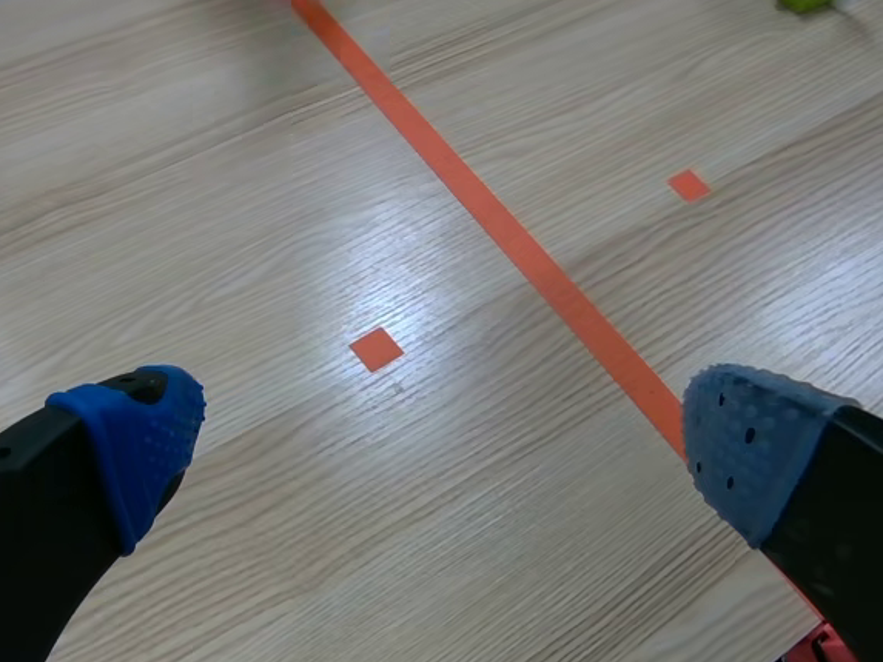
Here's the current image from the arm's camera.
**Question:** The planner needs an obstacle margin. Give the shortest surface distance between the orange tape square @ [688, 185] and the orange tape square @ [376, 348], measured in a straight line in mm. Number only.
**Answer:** 186

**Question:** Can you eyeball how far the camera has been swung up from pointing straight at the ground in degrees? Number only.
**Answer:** 28

